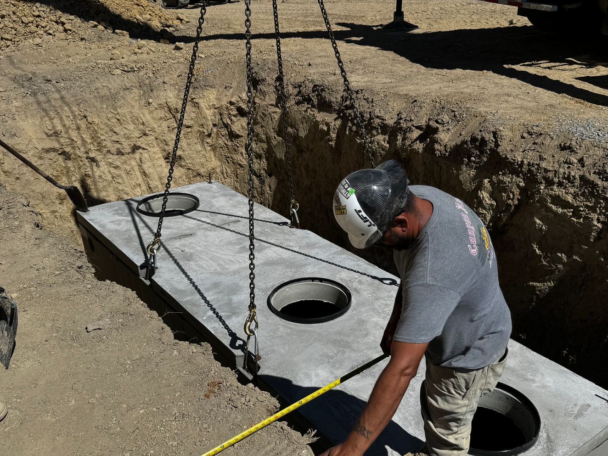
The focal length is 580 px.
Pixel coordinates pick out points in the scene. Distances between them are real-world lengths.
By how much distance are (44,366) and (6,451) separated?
2.52 ft

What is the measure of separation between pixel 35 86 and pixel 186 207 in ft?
12.9

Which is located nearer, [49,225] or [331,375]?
[331,375]

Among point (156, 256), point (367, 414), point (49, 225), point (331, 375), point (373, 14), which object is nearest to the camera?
point (367, 414)

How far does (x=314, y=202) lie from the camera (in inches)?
325

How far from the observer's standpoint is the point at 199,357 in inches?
164

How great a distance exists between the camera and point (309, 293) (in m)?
5.48

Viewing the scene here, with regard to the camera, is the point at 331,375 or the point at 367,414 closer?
the point at 367,414

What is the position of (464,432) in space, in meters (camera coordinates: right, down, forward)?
(0.78, 0.99, 2.75)

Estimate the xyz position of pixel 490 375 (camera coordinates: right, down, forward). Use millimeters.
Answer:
(883, 697, 2699)

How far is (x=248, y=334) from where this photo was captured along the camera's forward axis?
3864 mm

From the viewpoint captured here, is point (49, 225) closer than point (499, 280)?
No

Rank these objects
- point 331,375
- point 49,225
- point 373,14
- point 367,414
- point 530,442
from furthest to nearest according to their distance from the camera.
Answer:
point 373,14 > point 49,225 > point 331,375 > point 530,442 > point 367,414

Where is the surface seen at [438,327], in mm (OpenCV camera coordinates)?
(511, 376, 2175)

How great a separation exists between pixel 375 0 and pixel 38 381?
14634 mm

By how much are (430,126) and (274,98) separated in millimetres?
2901

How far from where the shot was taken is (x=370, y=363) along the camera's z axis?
11.5 ft

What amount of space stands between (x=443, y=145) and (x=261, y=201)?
3760 millimetres

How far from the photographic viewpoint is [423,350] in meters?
2.19

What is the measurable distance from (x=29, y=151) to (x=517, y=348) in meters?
7.16

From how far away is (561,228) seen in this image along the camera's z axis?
516cm

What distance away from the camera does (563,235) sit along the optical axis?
5.16m

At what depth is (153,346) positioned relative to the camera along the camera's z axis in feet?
13.9
